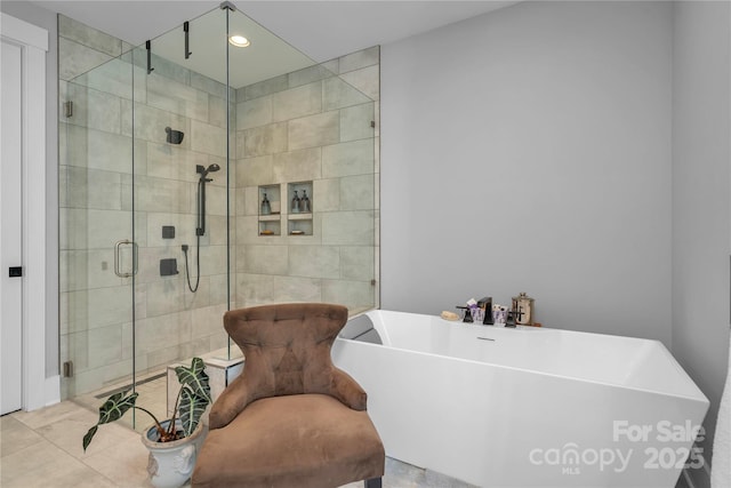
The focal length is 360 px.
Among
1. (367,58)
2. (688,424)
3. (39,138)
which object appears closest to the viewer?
(688,424)

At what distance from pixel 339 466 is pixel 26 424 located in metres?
2.29

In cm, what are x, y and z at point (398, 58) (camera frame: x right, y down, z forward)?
(27, -152, 295)

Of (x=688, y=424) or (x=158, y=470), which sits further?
(x=158, y=470)

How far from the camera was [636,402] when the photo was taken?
1.32 m

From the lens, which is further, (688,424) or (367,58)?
(367,58)

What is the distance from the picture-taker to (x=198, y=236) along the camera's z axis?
6.57 ft

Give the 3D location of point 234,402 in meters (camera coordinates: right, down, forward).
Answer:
(-0.56, 0.68, 1.53)

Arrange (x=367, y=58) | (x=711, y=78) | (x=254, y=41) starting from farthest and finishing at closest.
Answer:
(x=367, y=58), (x=254, y=41), (x=711, y=78)

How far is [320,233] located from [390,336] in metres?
0.91

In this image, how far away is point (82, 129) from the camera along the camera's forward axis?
2.56 metres

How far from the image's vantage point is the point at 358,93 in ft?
9.70

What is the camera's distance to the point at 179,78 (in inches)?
80.3

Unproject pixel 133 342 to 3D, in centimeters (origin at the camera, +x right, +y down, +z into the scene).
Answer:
(-146, 62, 225)

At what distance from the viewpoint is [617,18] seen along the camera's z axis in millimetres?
2186

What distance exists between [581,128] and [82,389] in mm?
3894

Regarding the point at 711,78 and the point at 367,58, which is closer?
the point at 711,78

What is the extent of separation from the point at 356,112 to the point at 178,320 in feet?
6.60

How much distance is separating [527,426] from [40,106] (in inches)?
138

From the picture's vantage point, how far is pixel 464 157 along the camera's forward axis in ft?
8.82

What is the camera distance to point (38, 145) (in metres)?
2.44

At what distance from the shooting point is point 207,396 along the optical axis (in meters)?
1.74

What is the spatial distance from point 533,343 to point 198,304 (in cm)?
202
